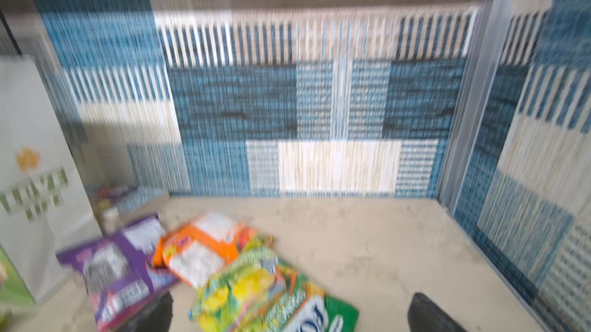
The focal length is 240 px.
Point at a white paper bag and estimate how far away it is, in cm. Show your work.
Location: (21, 210)
Edges: (25, 57), (25, 303)
Span in the image = 303 − 57 = 246 px
Real span ≈ 29.0 cm
Distance from the camera = focal length × real span ÷ span in the image = 240 × 29.0 ÷ 246 = 28.3 cm
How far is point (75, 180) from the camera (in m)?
0.35
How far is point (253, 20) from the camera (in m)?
0.43
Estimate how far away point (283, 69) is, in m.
0.46
